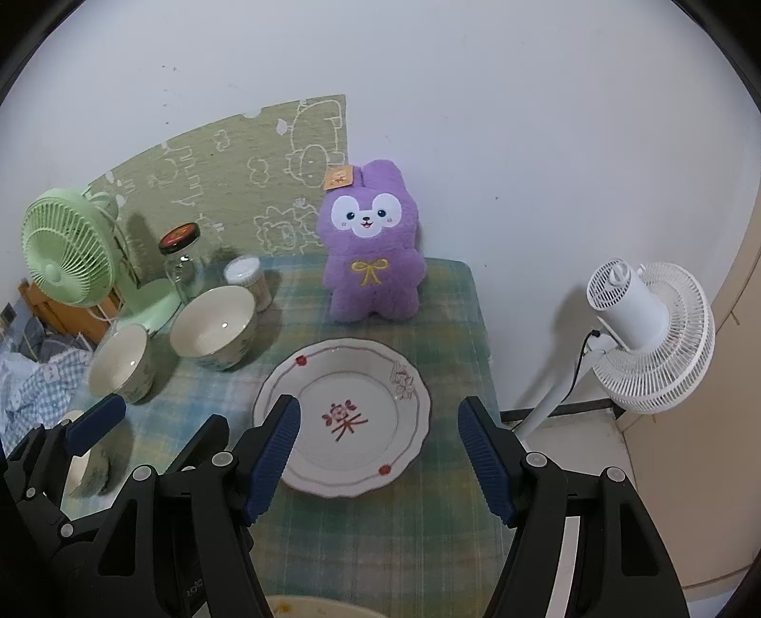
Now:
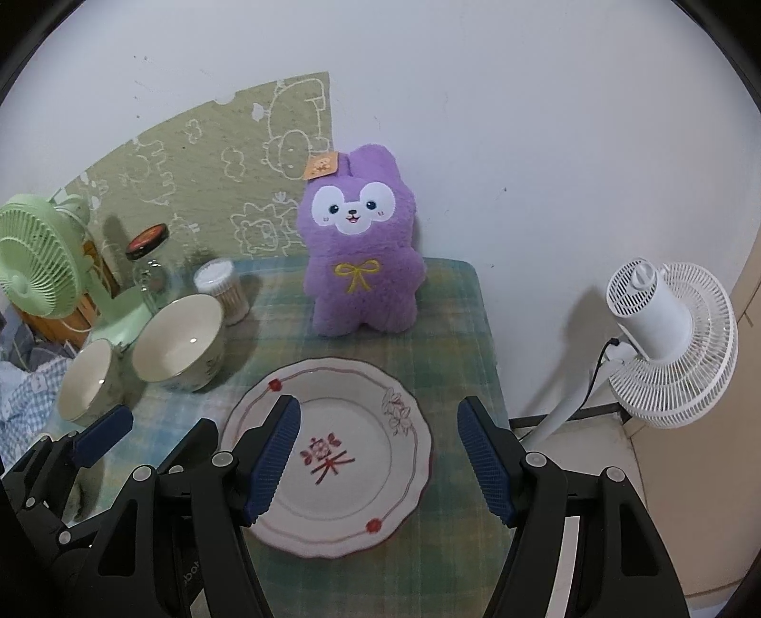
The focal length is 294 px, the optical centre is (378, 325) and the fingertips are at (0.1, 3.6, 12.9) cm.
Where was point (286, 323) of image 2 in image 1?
[304, 311]
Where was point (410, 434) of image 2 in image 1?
[413, 397]
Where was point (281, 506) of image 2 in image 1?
[306, 461]
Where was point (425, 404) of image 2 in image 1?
[425, 377]
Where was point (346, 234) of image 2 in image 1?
[361, 237]
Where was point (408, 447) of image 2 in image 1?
[411, 408]
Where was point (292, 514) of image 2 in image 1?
[316, 466]
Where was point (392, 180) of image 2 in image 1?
[399, 192]
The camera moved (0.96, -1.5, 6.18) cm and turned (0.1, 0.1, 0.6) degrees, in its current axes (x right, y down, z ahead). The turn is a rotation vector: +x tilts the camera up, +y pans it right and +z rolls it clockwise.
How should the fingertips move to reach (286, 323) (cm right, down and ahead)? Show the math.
In image 1: (304, 311)
Lens distortion: too large to triangulate
Depth ≈ 35.3 cm
Right of the camera ≈ -11.5 cm
Down from the camera ≈ -0.3 cm
Offset = (right, down, depth) − fingertips = (-11.5, -0.3, 35.3) − (0.1, 3.6, 12.9) = (-11.6, -3.9, 22.4) cm
Between the fingers? no
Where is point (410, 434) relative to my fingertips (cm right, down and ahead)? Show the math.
In image 1: (413, 397)
Lens distortion: too large to triangulate
Depth ≈ 22.0 cm
Right of the camera ≈ 2.5 cm
Down from the camera ≈ 8.6 cm
Offset = (right, down, depth) − fingertips = (2.5, 8.6, 22.0) − (0.1, 3.6, 12.9) = (2.4, 5.0, 9.1) cm
Between the fingers? no
